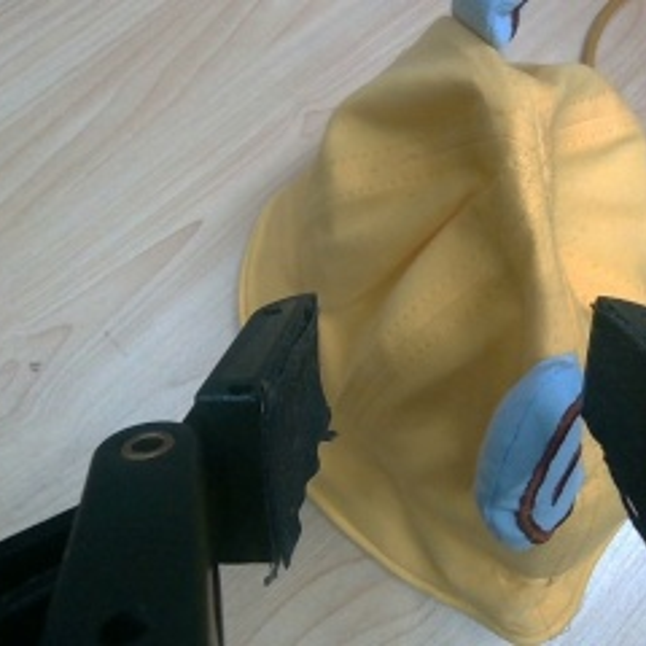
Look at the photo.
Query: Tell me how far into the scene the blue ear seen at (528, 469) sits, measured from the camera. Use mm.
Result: Roughly 120 mm.
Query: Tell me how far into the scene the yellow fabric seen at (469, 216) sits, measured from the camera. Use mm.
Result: Roughly 157 mm.
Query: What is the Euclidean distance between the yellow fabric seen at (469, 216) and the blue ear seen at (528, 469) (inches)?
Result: Best guess: 2.7 in.
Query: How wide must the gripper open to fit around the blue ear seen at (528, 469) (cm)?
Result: About 2.1 cm, judging by the image.
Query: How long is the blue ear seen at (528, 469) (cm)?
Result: About 4.0 cm.
